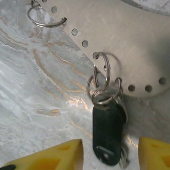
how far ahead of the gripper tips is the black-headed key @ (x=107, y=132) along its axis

0.5 inches

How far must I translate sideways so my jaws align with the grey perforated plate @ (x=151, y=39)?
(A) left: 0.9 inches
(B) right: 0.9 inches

(B)

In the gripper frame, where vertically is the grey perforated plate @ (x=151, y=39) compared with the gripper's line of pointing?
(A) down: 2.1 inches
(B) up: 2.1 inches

(B)

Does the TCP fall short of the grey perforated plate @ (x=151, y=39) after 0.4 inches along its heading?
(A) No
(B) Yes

(B)

